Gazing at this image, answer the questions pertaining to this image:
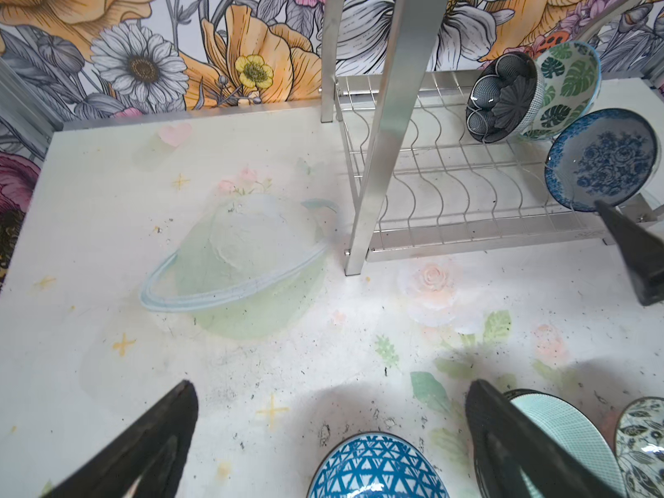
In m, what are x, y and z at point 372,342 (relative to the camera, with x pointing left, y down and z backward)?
(-0.048, 0.103, -0.336)

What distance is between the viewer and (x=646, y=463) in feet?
0.950

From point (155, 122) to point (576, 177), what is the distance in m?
0.675

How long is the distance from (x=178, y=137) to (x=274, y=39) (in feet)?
0.697

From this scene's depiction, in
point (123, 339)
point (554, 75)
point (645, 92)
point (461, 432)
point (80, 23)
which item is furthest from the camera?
point (645, 92)

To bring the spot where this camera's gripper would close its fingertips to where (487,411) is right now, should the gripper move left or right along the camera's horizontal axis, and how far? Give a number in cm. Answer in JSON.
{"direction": "right", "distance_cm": 4.8}

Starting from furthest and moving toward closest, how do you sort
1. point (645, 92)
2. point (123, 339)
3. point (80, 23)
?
point (645, 92) → point (80, 23) → point (123, 339)

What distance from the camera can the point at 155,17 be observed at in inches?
14.88

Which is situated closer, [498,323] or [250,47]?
[498,323]

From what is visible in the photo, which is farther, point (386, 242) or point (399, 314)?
point (386, 242)

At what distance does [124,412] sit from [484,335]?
411mm

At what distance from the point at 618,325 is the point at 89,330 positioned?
64.7 centimetres

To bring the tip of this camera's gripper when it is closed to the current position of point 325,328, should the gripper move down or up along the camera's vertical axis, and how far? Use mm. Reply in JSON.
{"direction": "down", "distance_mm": 41}

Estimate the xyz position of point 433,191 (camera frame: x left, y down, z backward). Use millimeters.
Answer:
(-157, -83, -427)

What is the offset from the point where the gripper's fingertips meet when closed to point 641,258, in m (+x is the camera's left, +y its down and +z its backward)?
(-0.199, -0.042, -0.083)

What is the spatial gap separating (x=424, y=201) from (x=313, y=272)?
0.197m

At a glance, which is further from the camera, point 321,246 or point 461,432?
point 321,246

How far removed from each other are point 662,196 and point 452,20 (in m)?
0.428

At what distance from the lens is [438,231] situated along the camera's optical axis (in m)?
0.399

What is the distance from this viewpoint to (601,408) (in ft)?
1.037

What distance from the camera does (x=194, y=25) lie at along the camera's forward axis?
39.4 cm

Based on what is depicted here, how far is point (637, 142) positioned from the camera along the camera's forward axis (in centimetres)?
33.1

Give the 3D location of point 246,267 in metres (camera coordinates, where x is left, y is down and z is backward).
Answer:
(0.112, 0.022, -0.368)

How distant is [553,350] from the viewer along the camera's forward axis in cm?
33.9

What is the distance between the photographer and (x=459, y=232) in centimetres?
40.0

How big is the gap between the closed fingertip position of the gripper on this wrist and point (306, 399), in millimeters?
240

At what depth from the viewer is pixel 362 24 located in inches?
16.87
